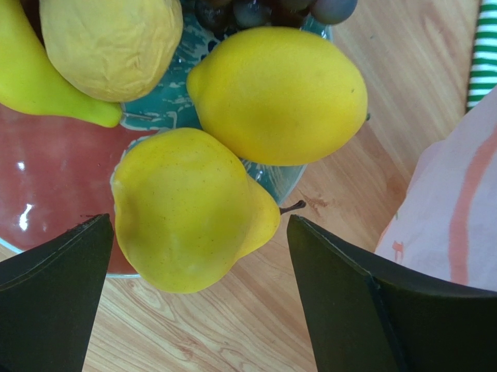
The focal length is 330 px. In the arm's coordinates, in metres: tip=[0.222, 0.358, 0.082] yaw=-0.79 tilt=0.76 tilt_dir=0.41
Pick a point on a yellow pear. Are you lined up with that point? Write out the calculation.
Yellow pear: pixel (197, 213)
Where the gripper would land if it went straight down: (199, 223)
Gap right in the image ≈ -0.006 m
Gap up in the image ≈ 0.008 m
Image right, in the arm's axes = (cos(yaw), sin(yaw)) = (cos(-0.79), sin(-0.79)) = (0.704, -0.710)
Image up, in the arm's axes = (-sin(yaw), cos(yaw)) = (0.710, 0.704)
Move = gap right * image right + gap up * image up = -0.006 * (0.704, -0.710) + 0.008 * (0.710, 0.704) = (0.001, 0.010) m
New position = tip + move = (0.222, 0.358) + (0.001, 0.010) = (0.223, 0.368) m
Distance to move = sqrt(0.001^2 + 0.010^2) = 0.010 m
Lined up (within 0.02 m)? 0.010 < 0.02, so yes
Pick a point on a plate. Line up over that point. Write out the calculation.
Plate: pixel (17, 167)
Where the gripper would land if it went straight down: (199, 223)
Gap right in the image ≈ -0.079 m
Gap up in the image ≈ 0.024 m
Image right, in the arm's axes = (cos(yaw), sin(yaw)) = (cos(-0.79), sin(-0.79)) = (0.704, -0.710)
Image up, in the arm's axes = (-sin(yaw), cos(yaw)) = (0.710, 0.704)
Move = gap right * image right + gap up * image up = -0.079 * (0.704, -0.710) + 0.024 * (0.710, 0.704) = (-0.039, 0.073) m
New position = tip + move = (0.222, 0.358) + (-0.039, 0.073) = (0.183, 0.431) m
Distance to move = sqrt((-0.039)^2 + 0.073^2) = 0.083 m
Lined up to begin with (within 0.02 m)? 0.083 >= 0.02, so no
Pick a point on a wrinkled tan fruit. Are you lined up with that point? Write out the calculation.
Wrinkled tan fruit: pixel (112, 37)
Where the gripper would land if it went straight down: (199, 223)
Gap right in the image ≈ -0.034 m
Gap up in the image ≈ 0.075 m
Image right, in the arm's axes = (cos(yaw), sin(yaw)) = (cos(-0.79), sin(-0.79)) = (0.704, -0.710)
Image up, in the arm's axes = (-sin(yaw), cos(yaw)) = (0.710, 0.704)
Move = gap right * image right + gap up * image up = -0.034 * (0.704, -0.710) + 0.075 * (0.710, 0.704) = (0.029, 0.077) m
New position = tip + move = (0.222, 0.358) + (0.029, 0.077) = (0.251, 0.435) m
Distance to move = sqrt(0.029^2 + 0.077^2) = 0.082 m
Lined up (within 0.02 m)? 0.082 >= 0.02, so no
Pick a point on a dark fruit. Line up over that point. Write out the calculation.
Dark fruit: pixel (213, 17)
Where the gripper would land if it went straight down: (199, 223)
Gap right in the image ≈ 0.016 m
Gap up in the image ≈ 0.094 m
Image right, in the arm's axes = (cos(yaw), sin(yaw)) = (cos(-0.79), sin(-0.79)) = (0.704, -0.710)
Image up, in the arm's axes = (-sin(yaw), cos(yaw)) = (0.710, 0.704)
Move = gap right * image right + gap up * image up = 0.016 * (0.704, -0.710) + 0.094 * (0.710, 0.704) = (0.078, 0.055) m
New position = tip + move = (0.222, 0.358) + (0.078, 0.055) = (0.300, 0.413) m
Distance to move = sqrt(0.078^2 + 0.055^2) = 0.095 m
Lined up to begin with (within 0.02 m)? 0.095 >= 0.02, so no
